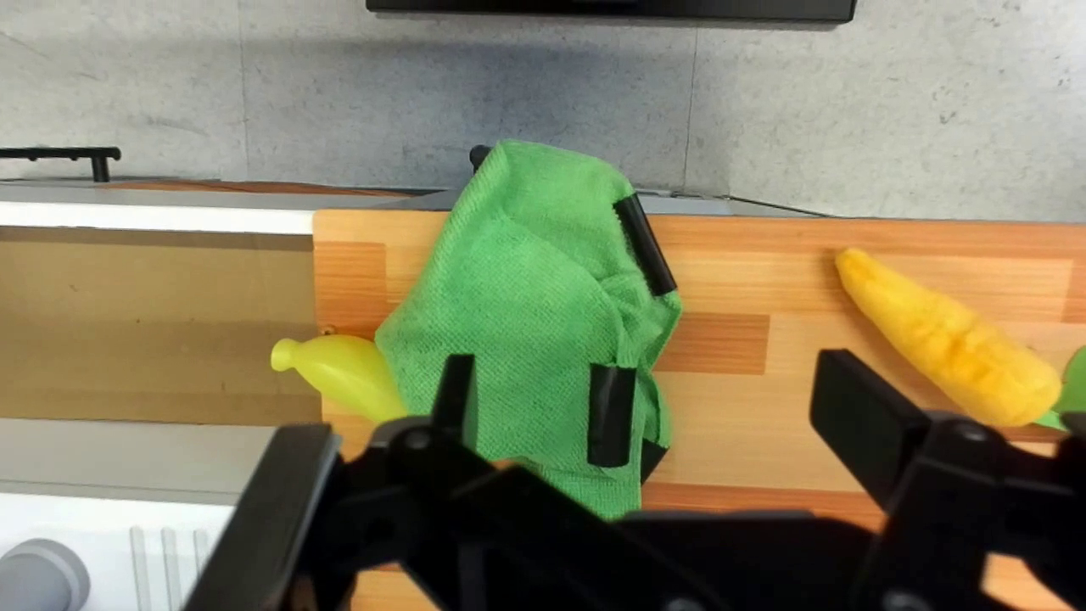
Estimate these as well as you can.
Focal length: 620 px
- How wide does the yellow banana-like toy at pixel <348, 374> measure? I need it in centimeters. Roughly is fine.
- 3 cm
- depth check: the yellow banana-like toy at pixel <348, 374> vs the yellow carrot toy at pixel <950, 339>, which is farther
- The yellow banana-like toy
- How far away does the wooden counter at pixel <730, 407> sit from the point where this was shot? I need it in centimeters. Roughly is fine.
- 30 cm
